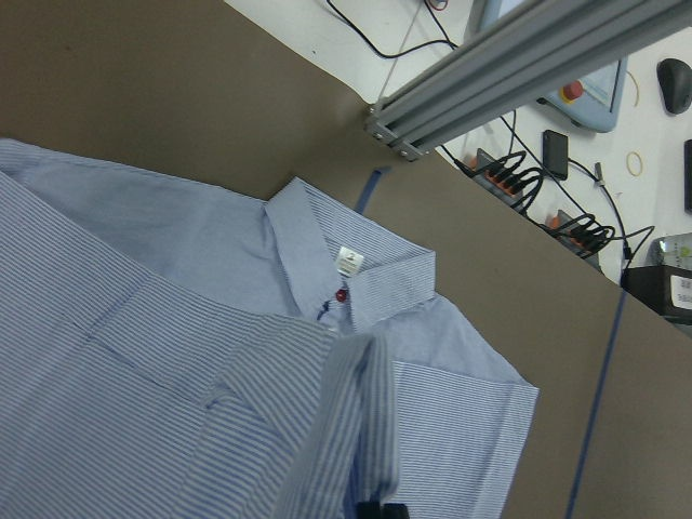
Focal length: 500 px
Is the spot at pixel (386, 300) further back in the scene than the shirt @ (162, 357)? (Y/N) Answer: Y
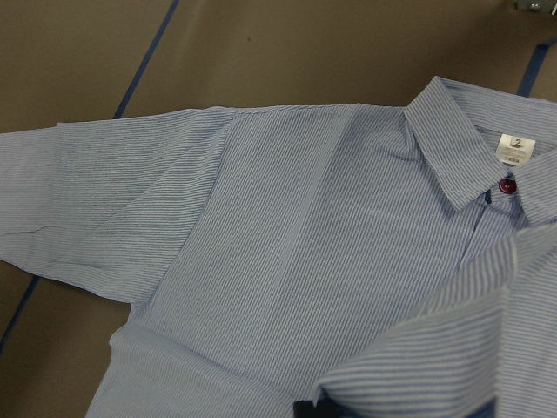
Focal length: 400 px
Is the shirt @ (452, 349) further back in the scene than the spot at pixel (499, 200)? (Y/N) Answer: N
